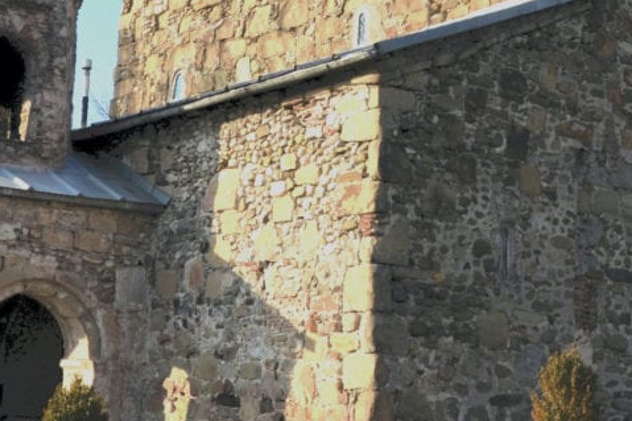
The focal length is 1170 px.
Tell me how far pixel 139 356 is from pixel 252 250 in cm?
242

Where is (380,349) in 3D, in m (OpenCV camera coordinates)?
(0.62, 1.32, 11.35)

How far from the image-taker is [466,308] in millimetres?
12012

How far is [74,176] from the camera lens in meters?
15.0

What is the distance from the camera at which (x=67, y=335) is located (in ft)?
48.1

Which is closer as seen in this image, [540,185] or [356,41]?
[540,185]

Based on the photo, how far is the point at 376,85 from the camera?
11650 millimetres

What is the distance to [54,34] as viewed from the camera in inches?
598

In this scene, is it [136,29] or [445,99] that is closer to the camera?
[445,99]

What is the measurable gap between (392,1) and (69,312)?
19.3 ft

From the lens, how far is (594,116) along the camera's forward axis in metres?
13.3

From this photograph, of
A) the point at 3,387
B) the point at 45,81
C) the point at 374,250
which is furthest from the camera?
the point at 3,387

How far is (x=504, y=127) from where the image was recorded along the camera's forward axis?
12468mm

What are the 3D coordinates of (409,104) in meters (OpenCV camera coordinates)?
(0.95, -1.07, 11.77)

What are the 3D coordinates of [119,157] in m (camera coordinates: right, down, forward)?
(-2.63, -0.71, 15.73)

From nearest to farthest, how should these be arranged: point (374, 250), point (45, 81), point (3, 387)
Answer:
point (374, 250) < point (45, 81) < point (3, 387)

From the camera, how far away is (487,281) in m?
12.2

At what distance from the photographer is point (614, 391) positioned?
43.1ft

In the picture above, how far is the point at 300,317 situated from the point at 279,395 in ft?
2.84

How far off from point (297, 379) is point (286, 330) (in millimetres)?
553

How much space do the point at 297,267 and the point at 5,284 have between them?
143 inches

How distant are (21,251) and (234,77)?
5.55 metres
